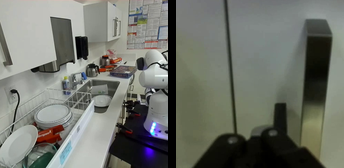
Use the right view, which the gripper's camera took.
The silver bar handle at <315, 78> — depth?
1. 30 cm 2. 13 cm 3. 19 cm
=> 2
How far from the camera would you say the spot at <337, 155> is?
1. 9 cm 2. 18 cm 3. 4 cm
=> 2
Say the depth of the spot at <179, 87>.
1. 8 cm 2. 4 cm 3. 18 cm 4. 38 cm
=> 3
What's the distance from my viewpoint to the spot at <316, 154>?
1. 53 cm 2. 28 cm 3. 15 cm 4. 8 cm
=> 3
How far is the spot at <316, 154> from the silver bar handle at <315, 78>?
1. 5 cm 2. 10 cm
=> 1
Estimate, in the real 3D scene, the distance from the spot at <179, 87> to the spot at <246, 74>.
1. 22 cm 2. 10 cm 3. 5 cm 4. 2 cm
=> 3
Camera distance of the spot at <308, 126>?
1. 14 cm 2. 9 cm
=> 1
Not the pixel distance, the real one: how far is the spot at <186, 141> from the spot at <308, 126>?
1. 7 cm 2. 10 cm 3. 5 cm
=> 2
